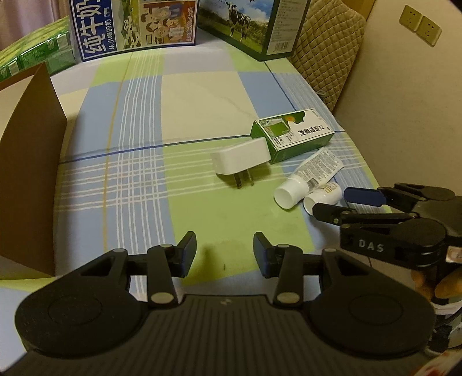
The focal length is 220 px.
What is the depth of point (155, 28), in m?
0.362
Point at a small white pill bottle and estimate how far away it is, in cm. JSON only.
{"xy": [323, 195], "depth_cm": 22.9}
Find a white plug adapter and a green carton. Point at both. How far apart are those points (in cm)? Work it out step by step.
White plug adapter: pixel (241, 158), depth ≈ 21.9 cm
Green carton: pixel (254, 26), depth ≈ 36.5 cm
Gap across the image ≈ 31.1 cm
Depth gap = 36.5 - 21.9 = 14.6 cm
Distance = √(gap across the image² + depth gap²) = √(31.1² + 14.6²) = 34.4 cm
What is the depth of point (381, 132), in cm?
66.8
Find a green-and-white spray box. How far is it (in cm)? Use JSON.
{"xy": [293, 134], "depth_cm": 26.8}
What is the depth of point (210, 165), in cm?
26.3
